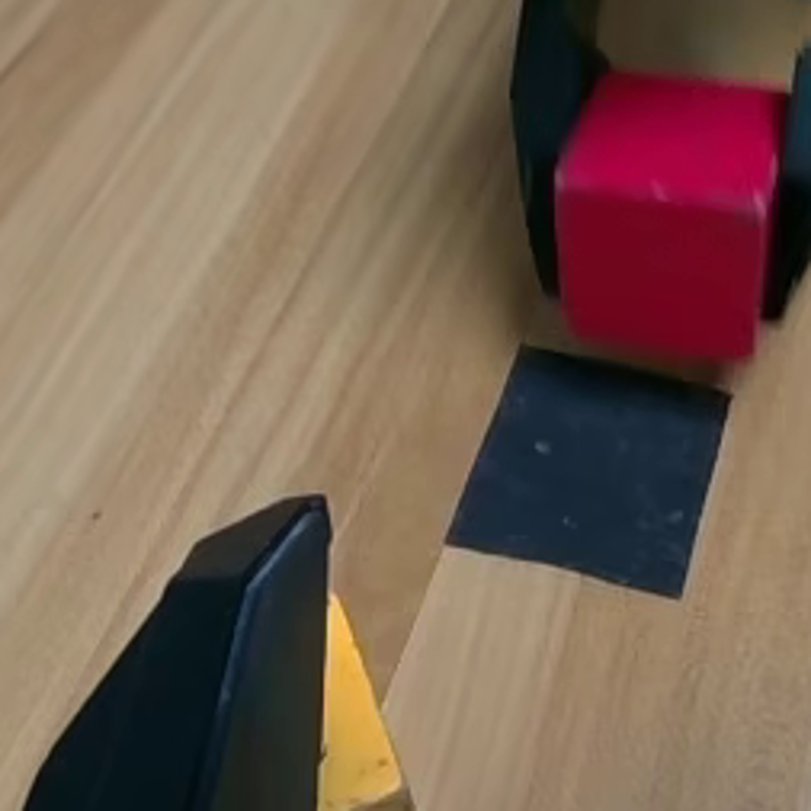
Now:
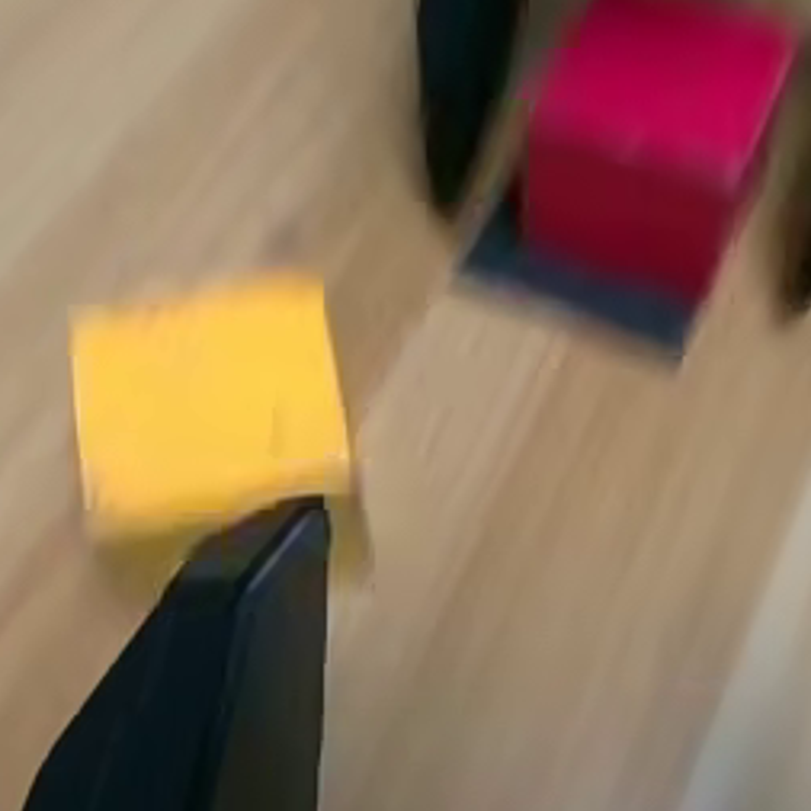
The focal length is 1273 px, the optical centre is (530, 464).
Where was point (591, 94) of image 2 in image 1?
moved
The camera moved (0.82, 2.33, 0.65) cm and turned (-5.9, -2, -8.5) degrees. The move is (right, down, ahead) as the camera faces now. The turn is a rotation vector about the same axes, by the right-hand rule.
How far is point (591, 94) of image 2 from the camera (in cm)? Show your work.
In image 1: it moved, so can't triangulate
Estimated depth ≈ 22.8 cm
